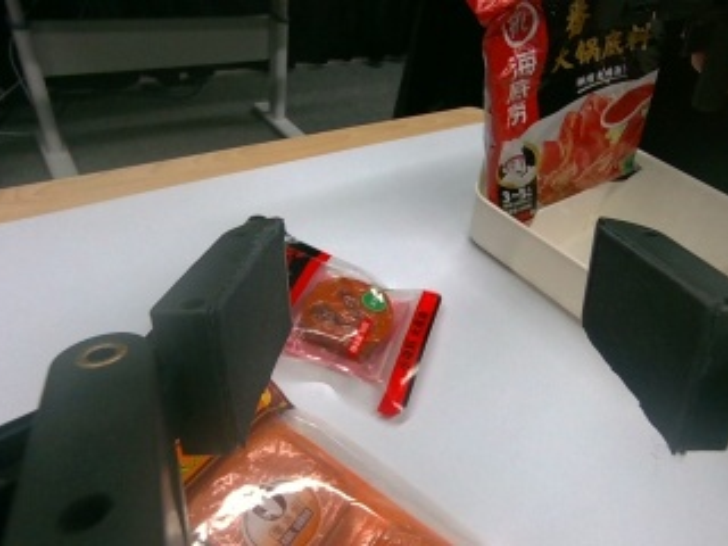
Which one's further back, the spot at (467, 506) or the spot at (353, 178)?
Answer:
the spot at (353, 178)
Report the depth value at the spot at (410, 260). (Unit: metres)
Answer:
0.404 metres
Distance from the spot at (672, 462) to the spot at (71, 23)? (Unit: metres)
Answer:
1.762 metres
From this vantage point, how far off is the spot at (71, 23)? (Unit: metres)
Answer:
1.470 metres
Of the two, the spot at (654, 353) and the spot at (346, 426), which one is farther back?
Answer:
the spot at (346, 426)
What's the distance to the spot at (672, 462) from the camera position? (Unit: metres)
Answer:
0.286 metres
